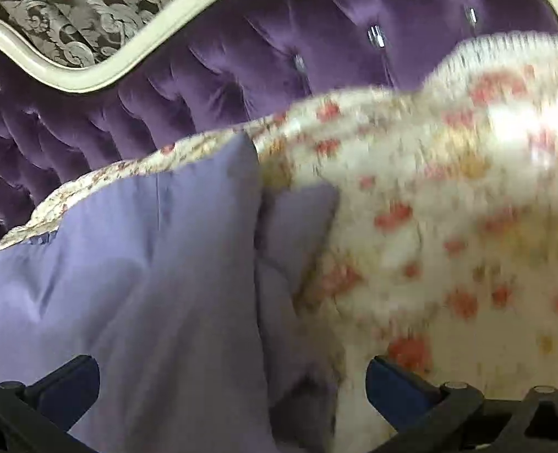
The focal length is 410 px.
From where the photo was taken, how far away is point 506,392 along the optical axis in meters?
0.129

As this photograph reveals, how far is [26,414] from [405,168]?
252 mm

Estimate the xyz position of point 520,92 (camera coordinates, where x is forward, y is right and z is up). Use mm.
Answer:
(250, 176, 100)

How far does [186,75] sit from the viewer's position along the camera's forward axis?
19.38 inches

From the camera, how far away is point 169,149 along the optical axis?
1.742ft

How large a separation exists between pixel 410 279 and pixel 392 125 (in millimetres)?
156

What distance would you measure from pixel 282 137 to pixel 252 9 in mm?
154

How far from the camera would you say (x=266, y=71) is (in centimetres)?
44.3

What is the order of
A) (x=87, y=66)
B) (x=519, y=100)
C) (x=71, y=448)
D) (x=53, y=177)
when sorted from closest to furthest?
(x=71, y=448), (x=519, y=100), (x=87, y=66), (x=53, y=177)

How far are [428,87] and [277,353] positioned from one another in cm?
29.1

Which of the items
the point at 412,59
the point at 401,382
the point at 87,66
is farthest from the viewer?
the point at 87,66

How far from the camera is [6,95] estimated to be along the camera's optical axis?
65.5 cm

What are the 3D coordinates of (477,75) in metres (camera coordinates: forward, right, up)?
(0.310, 0.173, 0.133)

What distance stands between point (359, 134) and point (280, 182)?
0.074 m

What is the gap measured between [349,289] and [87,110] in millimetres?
607

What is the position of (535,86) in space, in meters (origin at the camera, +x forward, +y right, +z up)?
(0.248, 0.189, 0.106)

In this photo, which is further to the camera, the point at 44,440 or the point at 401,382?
the point at 401,382

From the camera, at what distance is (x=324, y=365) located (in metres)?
0.175

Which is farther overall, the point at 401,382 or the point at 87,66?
the point at 87,66

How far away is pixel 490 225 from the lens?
0.633 feet

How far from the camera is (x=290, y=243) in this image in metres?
0.229

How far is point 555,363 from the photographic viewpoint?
126mm

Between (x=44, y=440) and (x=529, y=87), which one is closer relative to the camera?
(x=44, y=440)
